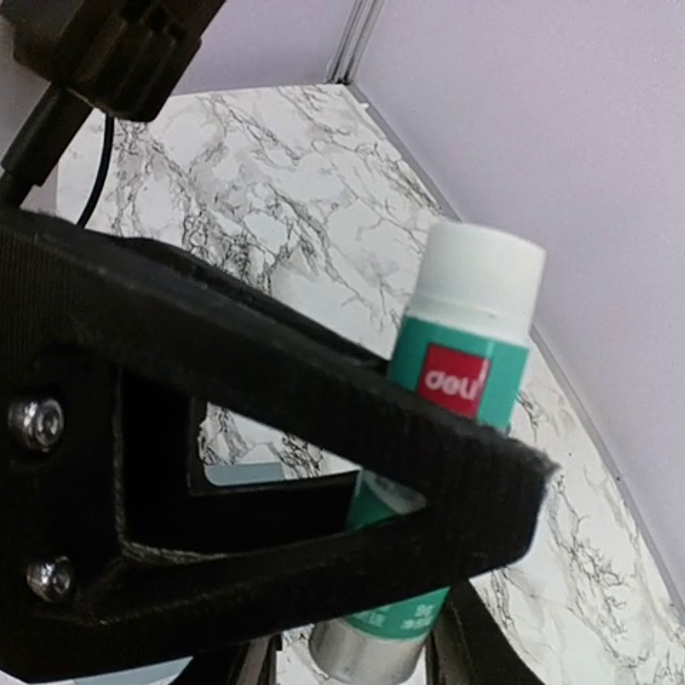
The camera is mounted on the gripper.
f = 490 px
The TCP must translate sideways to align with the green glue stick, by 1.5 centimeters to the right.
